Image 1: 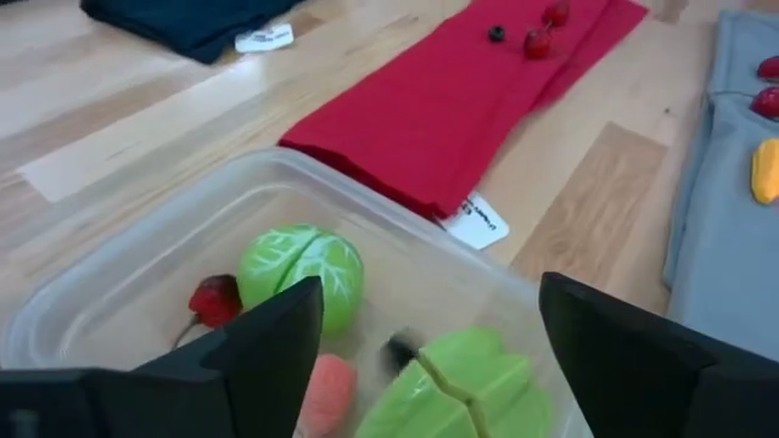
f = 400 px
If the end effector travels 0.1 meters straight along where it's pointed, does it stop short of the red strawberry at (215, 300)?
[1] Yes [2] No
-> 2
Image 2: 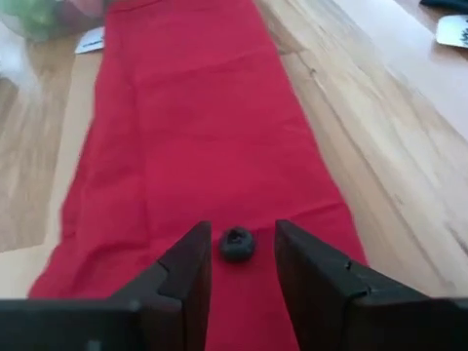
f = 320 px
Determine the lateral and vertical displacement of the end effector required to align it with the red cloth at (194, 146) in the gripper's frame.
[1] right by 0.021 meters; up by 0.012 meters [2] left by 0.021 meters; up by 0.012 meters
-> 2
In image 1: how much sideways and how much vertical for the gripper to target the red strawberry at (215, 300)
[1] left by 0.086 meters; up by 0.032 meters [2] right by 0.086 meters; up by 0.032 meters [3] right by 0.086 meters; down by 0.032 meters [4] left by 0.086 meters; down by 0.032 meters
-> 4
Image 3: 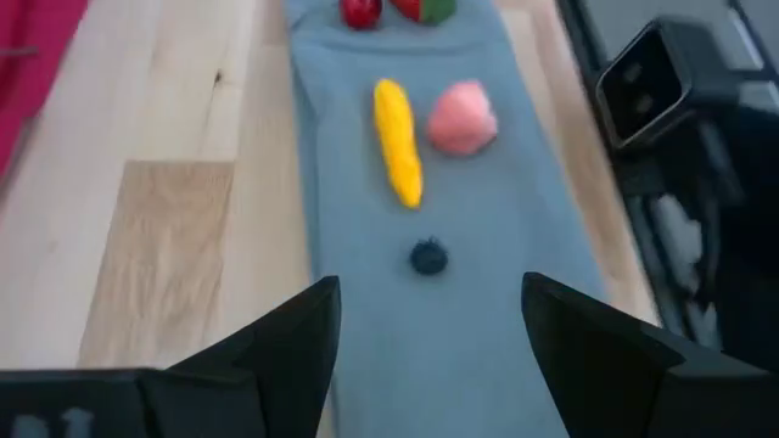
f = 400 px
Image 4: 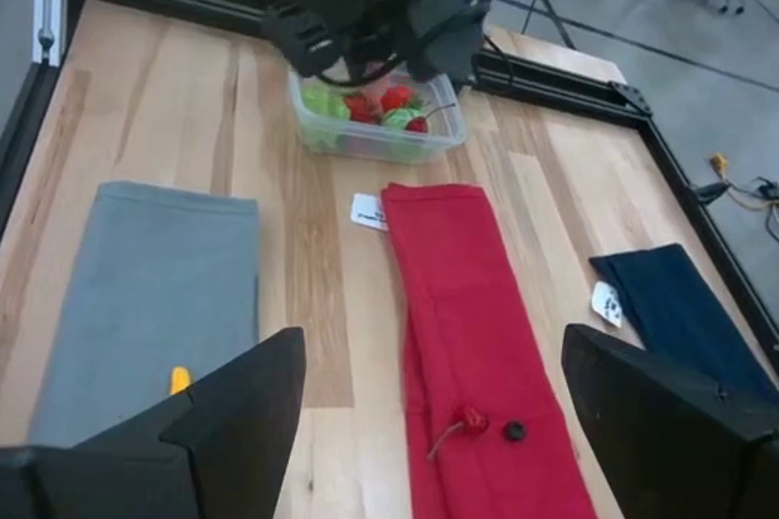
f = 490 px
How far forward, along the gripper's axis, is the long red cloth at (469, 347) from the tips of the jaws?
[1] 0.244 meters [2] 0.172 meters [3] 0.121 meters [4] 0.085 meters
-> 1
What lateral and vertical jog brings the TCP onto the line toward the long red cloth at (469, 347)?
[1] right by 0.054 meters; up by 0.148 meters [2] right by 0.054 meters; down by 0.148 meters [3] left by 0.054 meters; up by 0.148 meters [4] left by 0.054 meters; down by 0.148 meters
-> 2
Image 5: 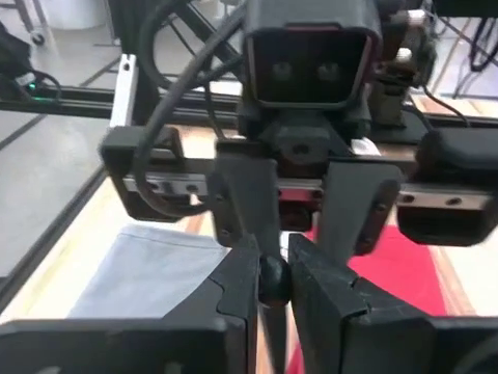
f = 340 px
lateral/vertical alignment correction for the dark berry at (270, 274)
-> left by 0.002 meters; down by 0.001 meters
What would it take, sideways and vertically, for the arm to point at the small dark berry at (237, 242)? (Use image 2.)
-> left by 0.001 meters; down by 0.014 meters
